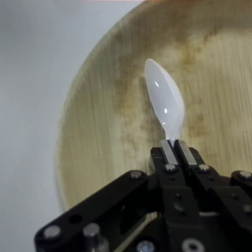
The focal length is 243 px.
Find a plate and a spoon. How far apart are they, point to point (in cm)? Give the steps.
Plate: at (89, 142), depth ≈ 19.2 cm
Spoon: at (165, 100), depth ≈ 17.2 cm
Gap in the image plane ≈ 6.4 cm
Depth gap = 19.2 - 17.2 = 2.0 cm
Straight-line distance = √(gap in the image plane² + depth gap²) = √(6.4² + 2.0²) = 6.7 cm
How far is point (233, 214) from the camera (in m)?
0.08
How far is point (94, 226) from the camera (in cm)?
8.6
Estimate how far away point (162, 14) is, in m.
0.15
